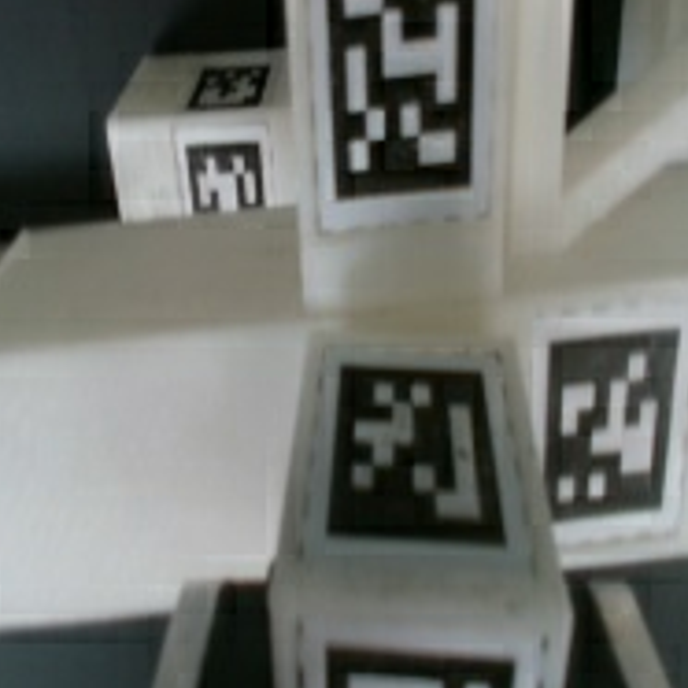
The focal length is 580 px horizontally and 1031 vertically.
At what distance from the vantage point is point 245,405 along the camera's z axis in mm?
93

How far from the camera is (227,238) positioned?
108 mm

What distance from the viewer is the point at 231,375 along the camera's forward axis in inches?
3.62

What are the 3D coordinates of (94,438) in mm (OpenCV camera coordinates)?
(-40, 8, 96)

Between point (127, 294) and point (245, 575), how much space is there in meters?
0.03

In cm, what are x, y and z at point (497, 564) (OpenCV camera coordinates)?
(1.6, 1.3, 6.1)

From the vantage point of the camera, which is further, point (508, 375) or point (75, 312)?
point (75, 312)

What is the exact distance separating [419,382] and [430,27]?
0.089 ft

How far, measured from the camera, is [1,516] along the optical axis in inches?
3.93

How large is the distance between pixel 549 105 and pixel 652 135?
0.02 m

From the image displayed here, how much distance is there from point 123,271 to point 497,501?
7.0cm

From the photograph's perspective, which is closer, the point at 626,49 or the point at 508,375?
the point at 508,375

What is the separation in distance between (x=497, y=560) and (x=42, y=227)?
181mm

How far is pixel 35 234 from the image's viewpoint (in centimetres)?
11.7

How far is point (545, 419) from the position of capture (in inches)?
3.69

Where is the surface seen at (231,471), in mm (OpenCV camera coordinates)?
(-18, 12, 96)

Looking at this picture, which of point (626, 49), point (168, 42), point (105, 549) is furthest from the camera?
point (168, 42)

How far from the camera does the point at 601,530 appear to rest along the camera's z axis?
0.10 meters

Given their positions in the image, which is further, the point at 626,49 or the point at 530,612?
the point at 626,49

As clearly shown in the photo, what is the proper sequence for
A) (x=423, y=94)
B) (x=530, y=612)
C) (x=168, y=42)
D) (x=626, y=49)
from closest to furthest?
(x=530, y=612), (x=423, y=94), (x=626, y=49), (x=168, y=42)

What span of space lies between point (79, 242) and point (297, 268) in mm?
45

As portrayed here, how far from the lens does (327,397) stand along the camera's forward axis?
7.4 centimetres

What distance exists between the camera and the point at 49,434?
9.6cm
